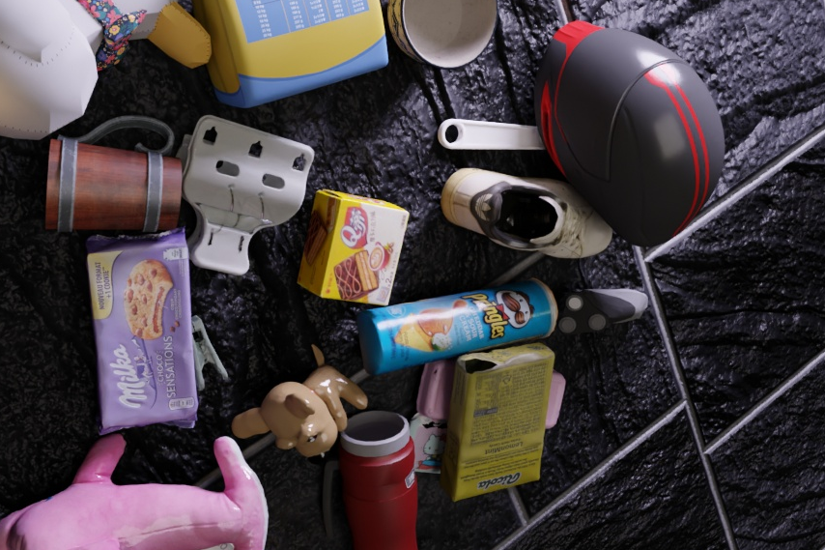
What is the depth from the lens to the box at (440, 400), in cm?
106.6
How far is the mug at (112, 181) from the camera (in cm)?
79.8
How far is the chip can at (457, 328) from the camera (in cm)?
99.7
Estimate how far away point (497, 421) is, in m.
0.992
